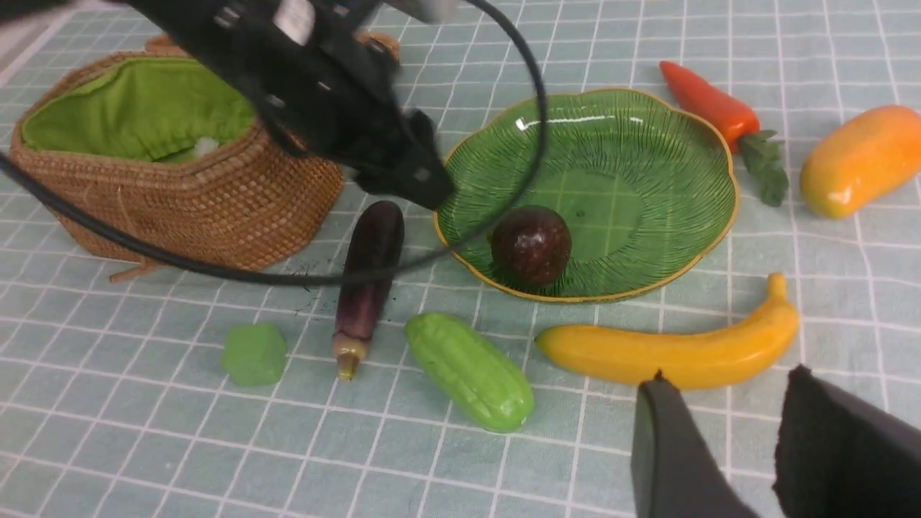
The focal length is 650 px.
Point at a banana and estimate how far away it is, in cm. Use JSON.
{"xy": [708, 360], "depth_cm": 43.2}
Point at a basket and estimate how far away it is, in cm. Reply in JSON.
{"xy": [228, 206], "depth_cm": 52.4}
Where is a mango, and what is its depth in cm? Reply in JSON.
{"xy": [861, 164], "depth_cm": 49.7}
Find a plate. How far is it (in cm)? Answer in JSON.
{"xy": [637, 184], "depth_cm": 58.7}
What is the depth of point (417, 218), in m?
0.61
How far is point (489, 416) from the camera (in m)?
0.44
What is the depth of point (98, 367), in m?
0.57
